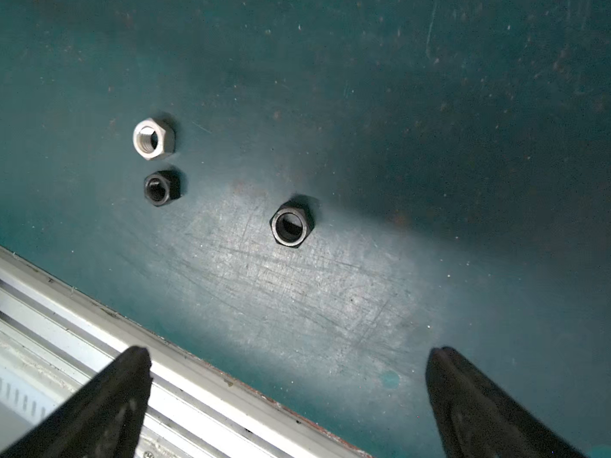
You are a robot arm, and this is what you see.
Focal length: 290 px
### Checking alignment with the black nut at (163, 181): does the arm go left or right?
Going by the photo, left.

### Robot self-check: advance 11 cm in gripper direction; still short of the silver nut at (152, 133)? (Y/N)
Y

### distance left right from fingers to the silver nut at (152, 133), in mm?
Close to 93 mm to the left.

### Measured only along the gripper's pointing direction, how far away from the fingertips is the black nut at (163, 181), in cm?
About 11.6 cm, forward only.

